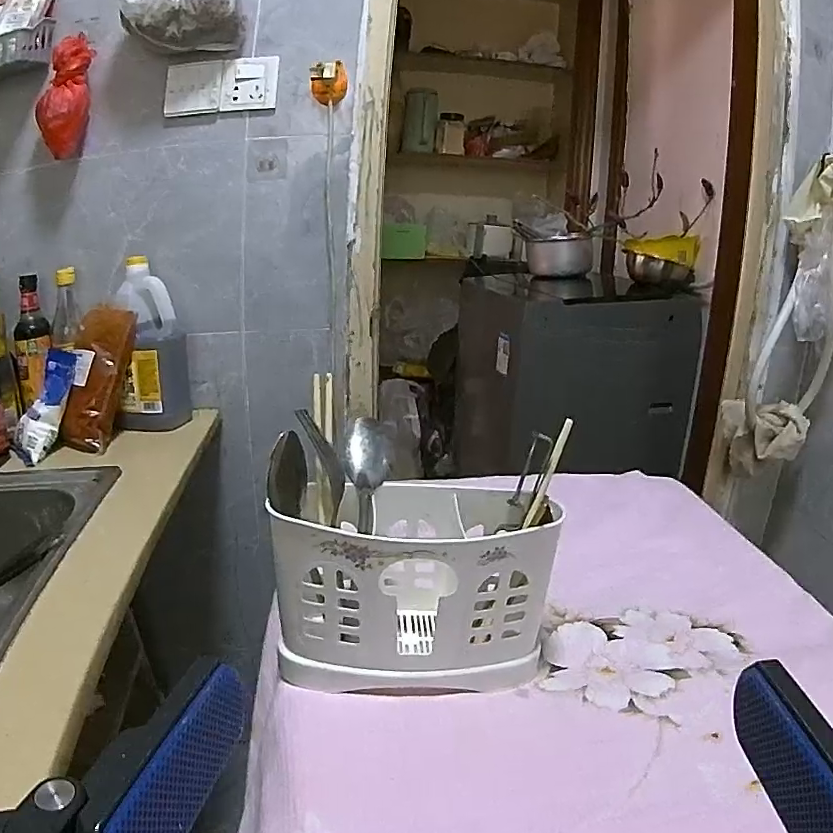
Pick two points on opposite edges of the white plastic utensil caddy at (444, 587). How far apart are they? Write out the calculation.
True span ≈ 17.4 cm
Edge pixels: (277, 587), (547, 587)
Apparent span = 547 - 277 = 270 px
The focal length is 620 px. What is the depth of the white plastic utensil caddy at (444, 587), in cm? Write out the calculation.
Distance = focal length * true span / apparent span = 620 * 17.4 / 270 = 40.0 cm
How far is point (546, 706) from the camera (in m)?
0.401
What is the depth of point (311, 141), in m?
0.765
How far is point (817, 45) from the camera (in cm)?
80.7
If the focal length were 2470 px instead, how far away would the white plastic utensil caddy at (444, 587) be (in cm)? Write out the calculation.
Distance = focal length * true span / apparent span = 2470 * 17.4 / 270 = 159.2 cm
